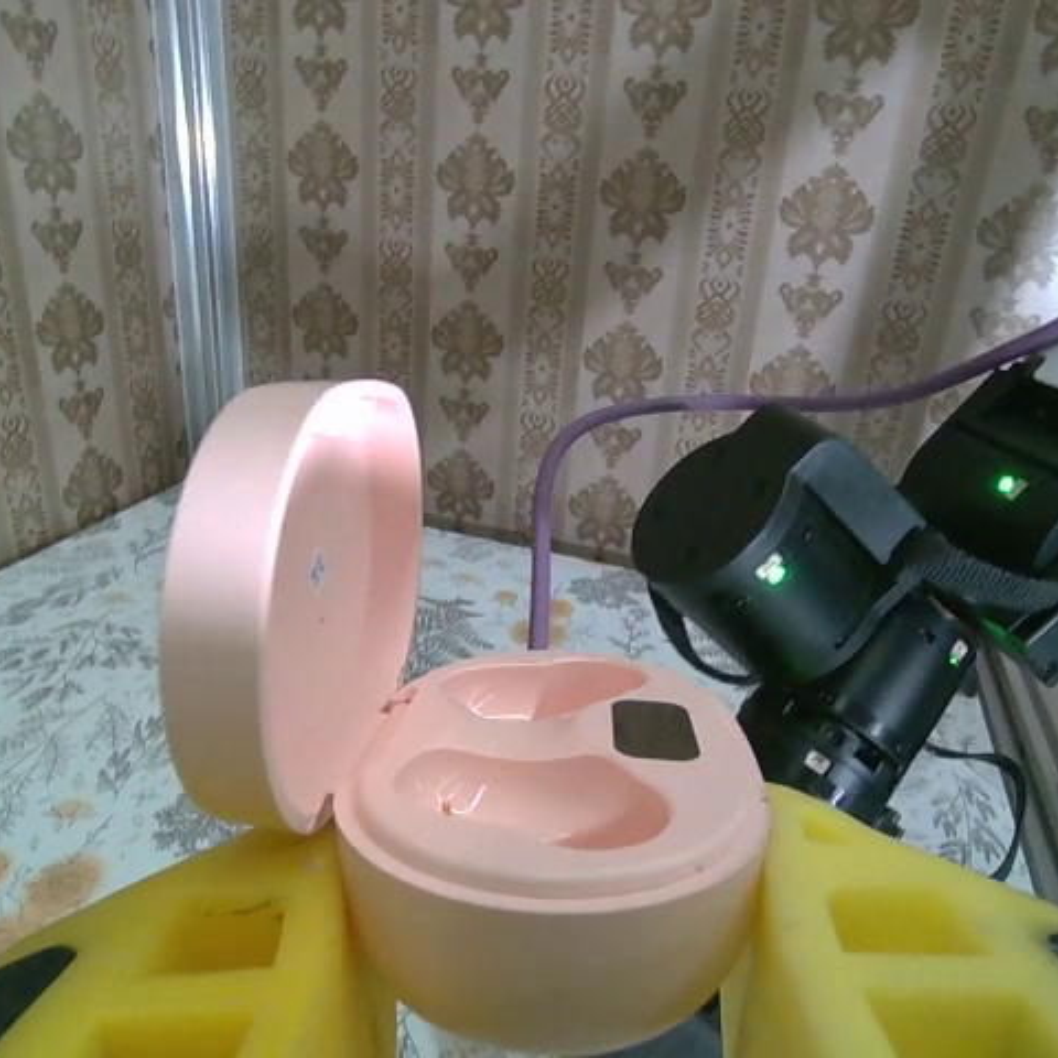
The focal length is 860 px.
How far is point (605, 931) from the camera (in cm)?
6.2
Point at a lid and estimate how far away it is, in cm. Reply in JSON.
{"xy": [258, 728], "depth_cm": 6.2}
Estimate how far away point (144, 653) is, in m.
0.556
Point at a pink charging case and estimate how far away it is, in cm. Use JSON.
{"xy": [552, 816], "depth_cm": 7.6}
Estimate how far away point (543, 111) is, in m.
0.671
